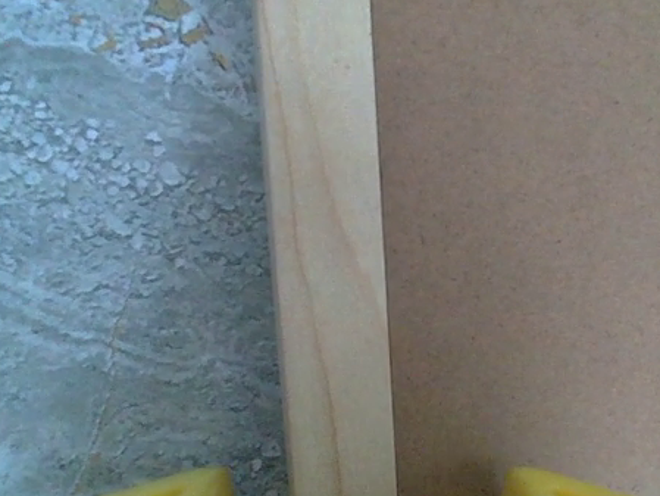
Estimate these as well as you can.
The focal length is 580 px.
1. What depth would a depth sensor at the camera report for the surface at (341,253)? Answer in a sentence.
It's 3.2 in away.
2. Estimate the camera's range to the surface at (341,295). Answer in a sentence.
Its depth is about 3.2 in.
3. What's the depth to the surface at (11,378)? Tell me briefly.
3.4 in from the camera.
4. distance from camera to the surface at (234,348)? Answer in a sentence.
It's roughly 3.7 in from the lens.
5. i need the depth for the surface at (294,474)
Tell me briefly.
About 3.3 in.
